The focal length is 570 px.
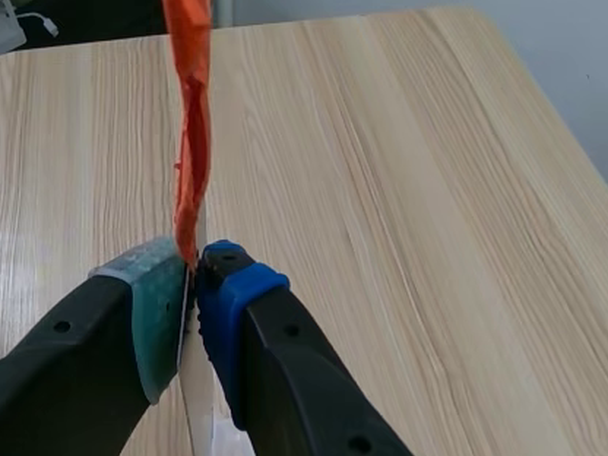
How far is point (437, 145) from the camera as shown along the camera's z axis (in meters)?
0.586

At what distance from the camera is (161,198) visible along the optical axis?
52.2 cm

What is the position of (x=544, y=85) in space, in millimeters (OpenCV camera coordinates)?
(394, -234, 987)

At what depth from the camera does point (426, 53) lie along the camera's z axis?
674 mm

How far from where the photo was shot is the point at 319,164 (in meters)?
0.560

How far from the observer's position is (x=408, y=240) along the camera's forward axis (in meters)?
0.513

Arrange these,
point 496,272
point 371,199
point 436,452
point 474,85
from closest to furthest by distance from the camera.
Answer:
point 436,452
point 496,272
point 371,199
point 474,85

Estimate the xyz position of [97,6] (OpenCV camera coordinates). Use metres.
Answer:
(-0.461, -0.494, 1.248)

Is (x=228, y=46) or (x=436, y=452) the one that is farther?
(x=228, y=46)

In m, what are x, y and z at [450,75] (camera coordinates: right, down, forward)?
(0.160, -0.168, 0.653)

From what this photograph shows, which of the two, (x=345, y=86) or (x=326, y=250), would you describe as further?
(x=345, y=86)

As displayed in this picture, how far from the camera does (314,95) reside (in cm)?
61.9

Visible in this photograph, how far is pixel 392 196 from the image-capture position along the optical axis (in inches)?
21.31

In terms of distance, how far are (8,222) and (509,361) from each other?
43.9cm

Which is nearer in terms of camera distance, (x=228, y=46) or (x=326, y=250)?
(x=326, y=250)

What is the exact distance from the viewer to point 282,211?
1.714 feet

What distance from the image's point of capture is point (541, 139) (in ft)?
1.970

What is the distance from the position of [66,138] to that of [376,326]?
0.355 m

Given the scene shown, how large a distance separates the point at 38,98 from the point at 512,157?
492 mm

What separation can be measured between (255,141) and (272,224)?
10.5cm

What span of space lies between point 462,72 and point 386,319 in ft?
1.086

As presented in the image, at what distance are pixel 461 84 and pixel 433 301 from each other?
11.10 inches

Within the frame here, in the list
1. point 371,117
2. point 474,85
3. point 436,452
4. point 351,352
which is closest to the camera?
point 436,452
